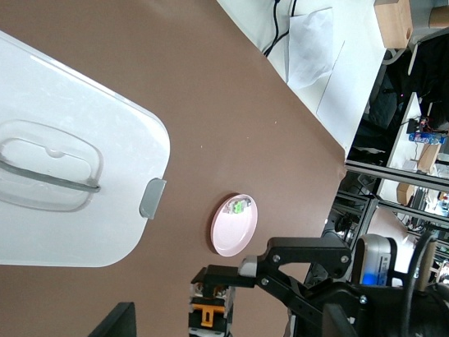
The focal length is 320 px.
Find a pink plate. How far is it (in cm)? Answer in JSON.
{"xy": [234, 223], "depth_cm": 90.5}
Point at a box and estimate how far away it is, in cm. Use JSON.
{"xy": [392, 12], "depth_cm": 126.2}
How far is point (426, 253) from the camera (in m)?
0.249
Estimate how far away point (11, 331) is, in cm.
52.9
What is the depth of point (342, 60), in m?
1.163
